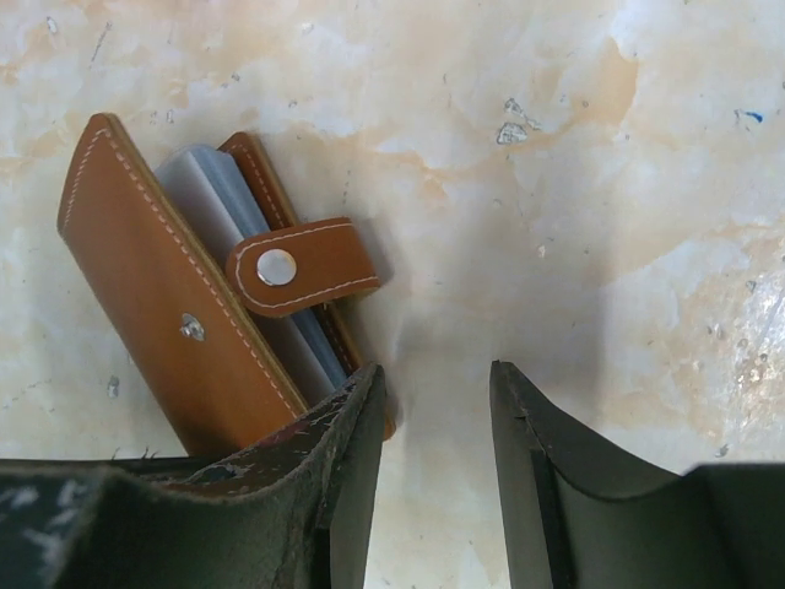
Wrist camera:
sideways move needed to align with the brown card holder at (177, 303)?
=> 6.7 cm to the left
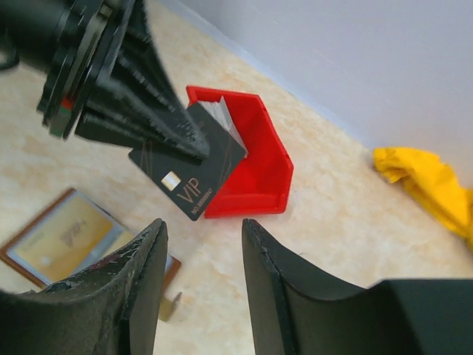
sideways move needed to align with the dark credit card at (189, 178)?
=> 1.1 cm to the left
